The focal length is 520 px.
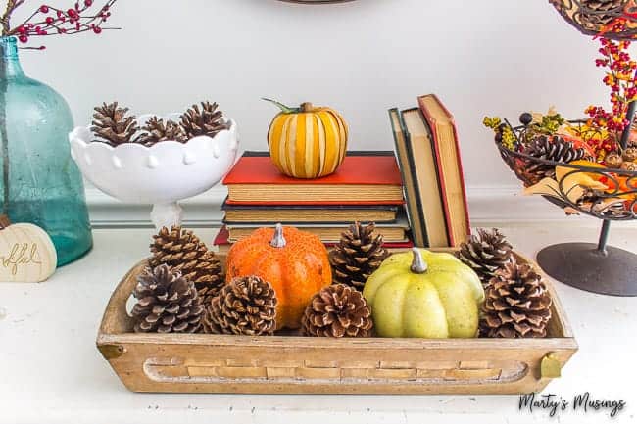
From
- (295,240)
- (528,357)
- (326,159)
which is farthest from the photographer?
(326,159)

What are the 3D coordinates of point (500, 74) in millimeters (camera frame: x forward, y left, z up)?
(875, -309, 233)

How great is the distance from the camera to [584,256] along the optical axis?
2.45 feet

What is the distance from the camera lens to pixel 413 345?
47 cm

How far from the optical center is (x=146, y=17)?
33.7 inches

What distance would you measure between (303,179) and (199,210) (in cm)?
33

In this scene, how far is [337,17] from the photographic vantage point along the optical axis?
85cm

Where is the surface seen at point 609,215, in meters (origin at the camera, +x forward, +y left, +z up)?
(0.62, -0.35, 0.00)

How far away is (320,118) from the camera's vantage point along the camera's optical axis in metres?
0.69

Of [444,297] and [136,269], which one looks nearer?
[444,297]

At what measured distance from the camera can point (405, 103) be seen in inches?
35.2

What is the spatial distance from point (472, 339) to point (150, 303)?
308 millimetres

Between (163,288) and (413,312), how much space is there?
243 millimetres

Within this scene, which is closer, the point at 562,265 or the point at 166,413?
the point at 166,413

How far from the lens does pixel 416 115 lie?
72cm

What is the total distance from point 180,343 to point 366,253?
0.76 feet

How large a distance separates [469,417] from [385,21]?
627 mm

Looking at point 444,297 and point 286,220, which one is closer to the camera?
point 444,297

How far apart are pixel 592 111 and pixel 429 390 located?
1.52ft

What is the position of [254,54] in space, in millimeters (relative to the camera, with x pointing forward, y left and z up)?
(872, 109, 267)

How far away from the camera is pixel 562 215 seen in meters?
0.95

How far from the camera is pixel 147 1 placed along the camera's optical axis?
0.85 meters

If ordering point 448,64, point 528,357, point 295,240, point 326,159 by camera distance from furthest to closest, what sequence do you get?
point 448,64 > point 326,159 > point 295,240 > point 528,357
